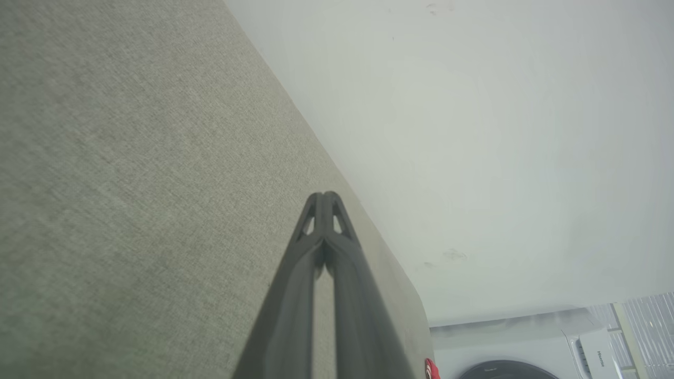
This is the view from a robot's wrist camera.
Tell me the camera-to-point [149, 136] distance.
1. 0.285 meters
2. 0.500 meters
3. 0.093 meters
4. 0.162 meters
4
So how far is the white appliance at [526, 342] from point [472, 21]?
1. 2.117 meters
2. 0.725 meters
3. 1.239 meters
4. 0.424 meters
3
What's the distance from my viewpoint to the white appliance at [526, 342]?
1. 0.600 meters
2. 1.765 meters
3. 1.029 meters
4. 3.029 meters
3
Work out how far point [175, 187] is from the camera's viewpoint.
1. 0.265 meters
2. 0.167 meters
2
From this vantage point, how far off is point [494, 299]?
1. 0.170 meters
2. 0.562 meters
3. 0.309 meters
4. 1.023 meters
4
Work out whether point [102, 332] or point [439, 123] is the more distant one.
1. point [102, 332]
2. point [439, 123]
2
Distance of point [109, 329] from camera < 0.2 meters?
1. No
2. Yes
2
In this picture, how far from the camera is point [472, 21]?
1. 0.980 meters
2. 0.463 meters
2
